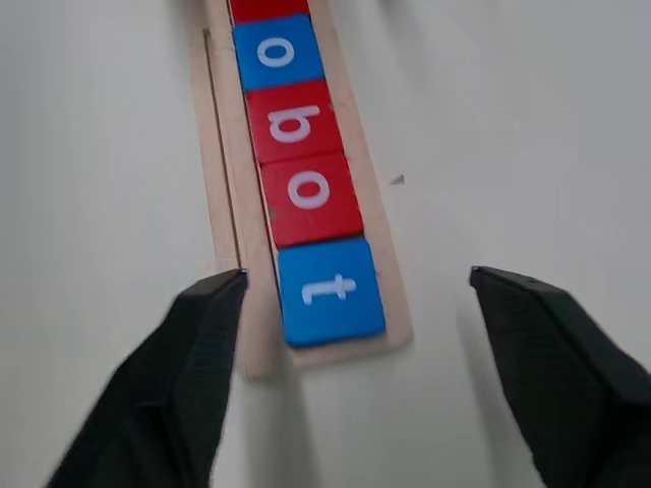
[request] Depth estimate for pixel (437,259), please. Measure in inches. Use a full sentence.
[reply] The depth of pixel (437,259) is 5.4 in.
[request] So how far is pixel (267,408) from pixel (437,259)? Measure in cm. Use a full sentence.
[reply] distance from pixel (267,408) to pixel (437,259) is roughly 7.3 cm
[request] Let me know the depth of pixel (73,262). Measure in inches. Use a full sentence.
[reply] The z-distance from the camera to pixel (73,262) is 5.4 in.
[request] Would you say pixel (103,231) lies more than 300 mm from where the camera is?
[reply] no
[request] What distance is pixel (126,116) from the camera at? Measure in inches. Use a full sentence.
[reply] Pixel (126,116) has a depth from the camera of 6.0 in.
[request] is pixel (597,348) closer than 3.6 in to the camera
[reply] yes
